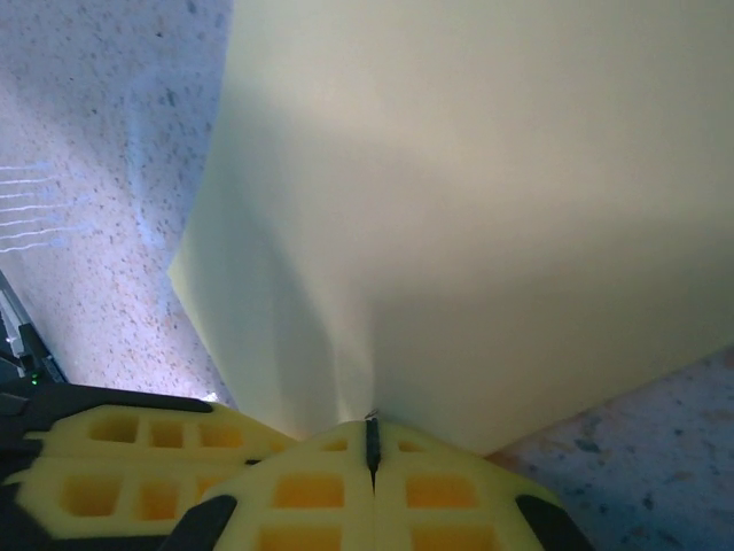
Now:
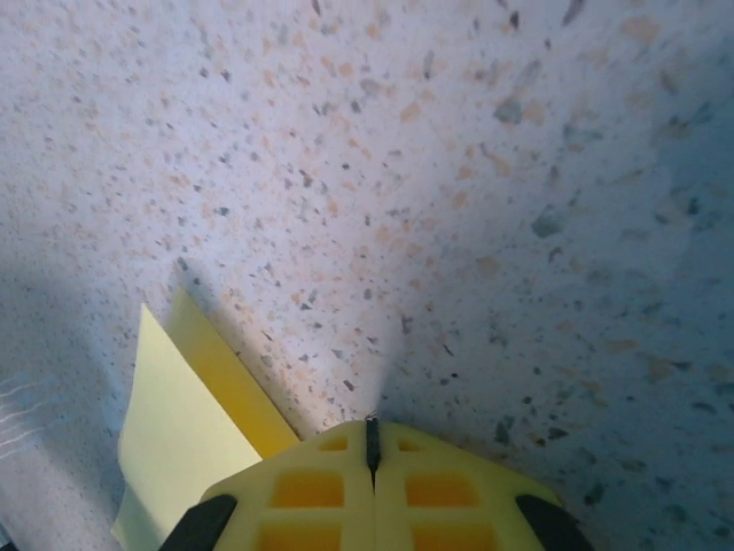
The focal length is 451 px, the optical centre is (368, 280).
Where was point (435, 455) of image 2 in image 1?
on the gripper
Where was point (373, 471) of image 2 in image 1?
on the gripper
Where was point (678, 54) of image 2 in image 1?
out of view
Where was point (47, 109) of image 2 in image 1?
out of view
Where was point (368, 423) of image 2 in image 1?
on the gripper
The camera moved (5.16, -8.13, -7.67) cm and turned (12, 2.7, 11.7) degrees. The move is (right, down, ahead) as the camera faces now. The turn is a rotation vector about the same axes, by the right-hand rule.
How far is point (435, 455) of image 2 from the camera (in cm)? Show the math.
Match in image 1: it moves with the camera, so can't triangulate
Estimated depth ≈ 7.5 cm
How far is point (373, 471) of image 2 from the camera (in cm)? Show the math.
Match in image 1: it moves with the camera, so can't triangulate
Estimated depth ≈ 7.0 cm
